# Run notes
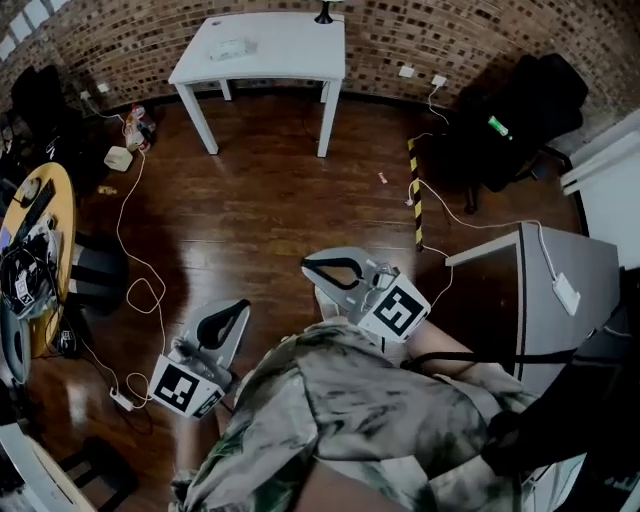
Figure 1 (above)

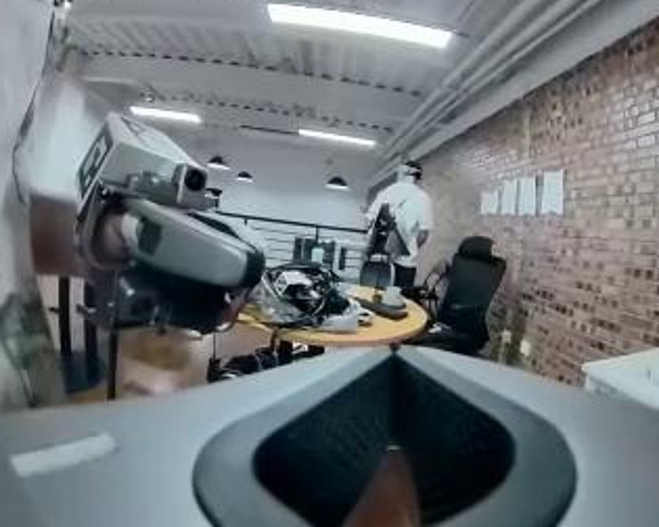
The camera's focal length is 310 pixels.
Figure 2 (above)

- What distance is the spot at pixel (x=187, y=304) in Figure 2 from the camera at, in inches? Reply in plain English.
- Around 8.8 in.
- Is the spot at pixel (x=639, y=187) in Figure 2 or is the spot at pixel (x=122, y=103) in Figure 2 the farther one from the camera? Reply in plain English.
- It would be the spot at pixel (x=122, y=103) in Figure 2.
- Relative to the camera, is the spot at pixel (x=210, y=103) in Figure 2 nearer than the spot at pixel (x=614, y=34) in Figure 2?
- no
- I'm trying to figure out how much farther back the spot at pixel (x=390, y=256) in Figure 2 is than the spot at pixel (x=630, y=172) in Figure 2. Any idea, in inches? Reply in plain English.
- by 45.8 in
